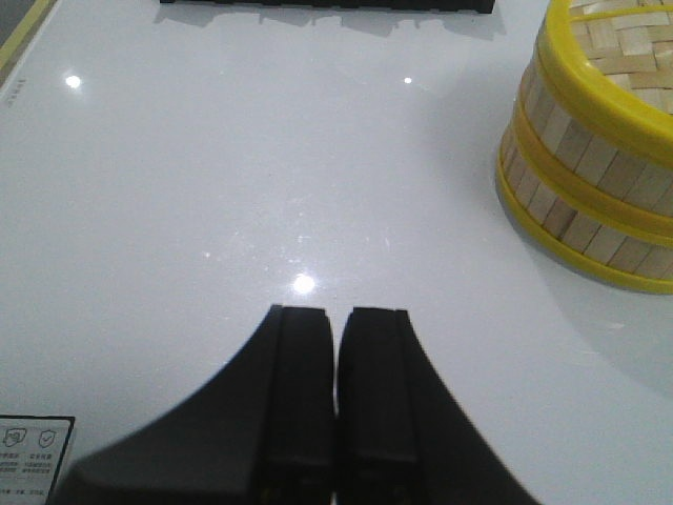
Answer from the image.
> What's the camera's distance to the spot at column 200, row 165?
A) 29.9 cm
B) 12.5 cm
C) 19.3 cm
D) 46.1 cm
D
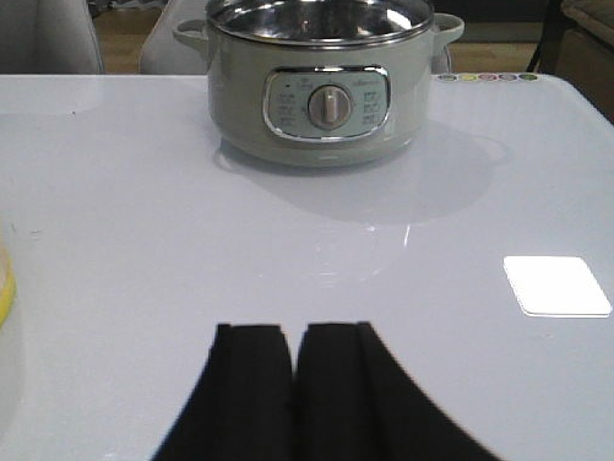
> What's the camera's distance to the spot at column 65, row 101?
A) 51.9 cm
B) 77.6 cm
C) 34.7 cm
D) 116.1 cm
B
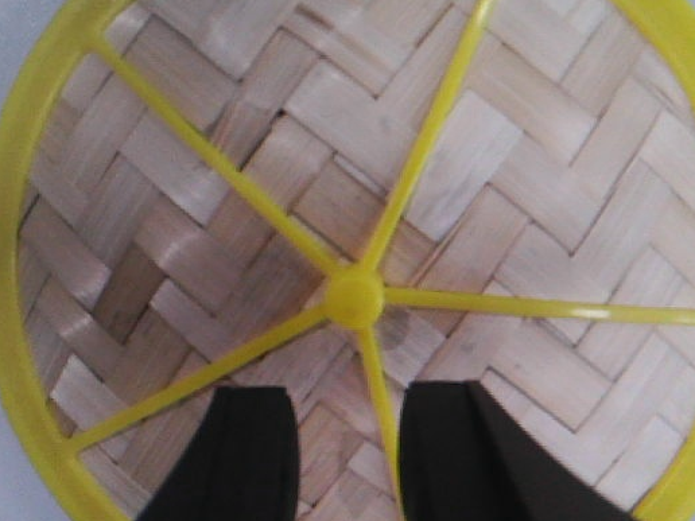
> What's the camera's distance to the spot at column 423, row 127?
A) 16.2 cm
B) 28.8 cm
A
